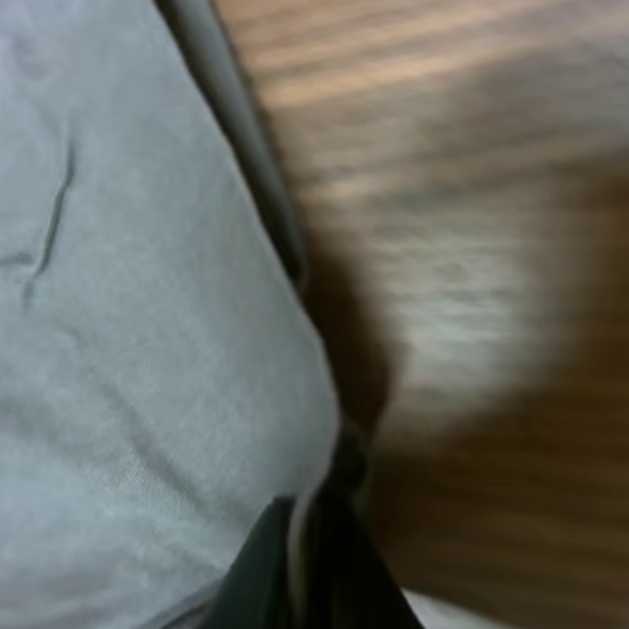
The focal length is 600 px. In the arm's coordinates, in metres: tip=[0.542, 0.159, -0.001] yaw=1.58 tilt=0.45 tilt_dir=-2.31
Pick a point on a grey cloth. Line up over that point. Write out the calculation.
Grey cloth: at (28, 393)
Where the gripper would land: (320, 520)
Offset right in the image ≈ -0.065 m
Offset up in the image ≈ 0.016 m
Image right, in the arm's axes = (cos(yaw), sin(yaw)) = (cos(1.58), sin(1.58)) = (-0.009, 1.000)
Image up, in the arm's axes = (-sin(yaw), cos(yaw)) = (-1.000, -0.009)
Move = offset right * image right + offset up * image up = -0.065 * (-0.009, 1.000) + 0.016 * (-1.000, -0.009) = (-0.015, -0.065) m
Target = tip + move = (0.542, 0.159) + (-0.015, -0.065) = (0.527, 0.094) m
Length of the move = sqrt((-0.015)^2 + (-0.065)^2) = 0.067 m
Lined up to begin with (within 0.02 m)? 0.067 >= 0.02, so no
